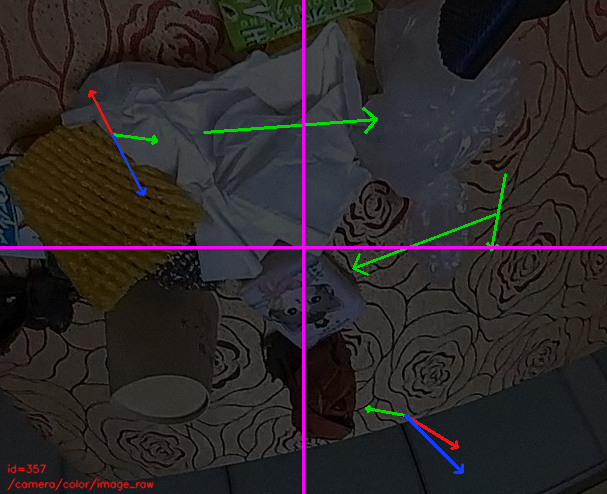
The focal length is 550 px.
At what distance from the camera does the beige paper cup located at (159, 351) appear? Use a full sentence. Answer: The distance between the camera and the beige paper cup located at (159, 351) comes out to 260mm.
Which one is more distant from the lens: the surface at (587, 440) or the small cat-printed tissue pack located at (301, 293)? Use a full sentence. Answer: Ranking the surface at (587, 440) and the small cat-printed tissue pack located at (301, 293) by depth, the farther comes out as the surface at (587, 440).
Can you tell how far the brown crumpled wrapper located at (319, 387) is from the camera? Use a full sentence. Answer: The estimated depth of the brown crumpled wrapper located at (319, 387) from the camera is 336mm.
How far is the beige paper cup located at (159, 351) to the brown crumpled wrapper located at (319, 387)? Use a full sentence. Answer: The straight-line distance between the beige paper cup located at (159, 351) and the brown crumpled wrapper located at (319, 387) is 117mm.
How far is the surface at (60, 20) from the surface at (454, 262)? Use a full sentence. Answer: Going straight from the surface at (60, 20) to the surface at (454, 262) covers 218mm.
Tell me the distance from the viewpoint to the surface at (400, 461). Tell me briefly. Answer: From the lens, the surface at (400, 461) is about 1003mm away.
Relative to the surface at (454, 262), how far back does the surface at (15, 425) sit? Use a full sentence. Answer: The range offset of the surface at (15, 425) beyond the surface at (454, 262) is 693mm.
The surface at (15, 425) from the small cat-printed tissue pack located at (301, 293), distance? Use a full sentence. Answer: In the real scene, the surface at (15, 425) and the small cat-printed tissue pack located at (301, 293) are separated by 926mm, point to point.
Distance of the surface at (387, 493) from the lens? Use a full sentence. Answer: The camera sees the surface at (387, 493) at a depth of 964mm.
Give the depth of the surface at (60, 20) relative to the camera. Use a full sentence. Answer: The surface at (60, 20) has a depth from the camera of 205mm.
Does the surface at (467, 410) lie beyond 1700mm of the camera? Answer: no
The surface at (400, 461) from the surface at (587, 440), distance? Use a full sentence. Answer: The distance separating the surface at (400, 461) and the surface at (587, 440) is roughly 387mm.
